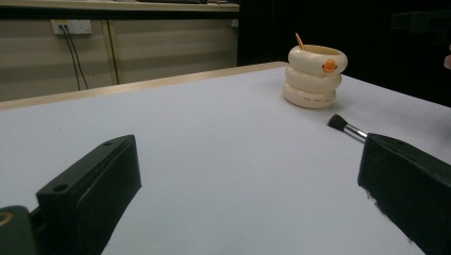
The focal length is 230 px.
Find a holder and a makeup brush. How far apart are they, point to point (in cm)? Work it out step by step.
Holder: pixel (315, 75), depth ≈ 39.5 cm
Makeup brush: pixel (345, 128), depth ≈ 36.0 cm
Gap in the image plane ≈ 9.5 cm
Depth gap = 39.5 - 36.0 = 3.5 cm
Distance = sqrt(gap in the image plane^2 + depth gap^2) = sqrt(9.5^2 + 3.5^2) = 10.1 cm
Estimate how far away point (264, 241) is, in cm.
19.4
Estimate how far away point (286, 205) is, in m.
0.229
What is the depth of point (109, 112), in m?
0.364
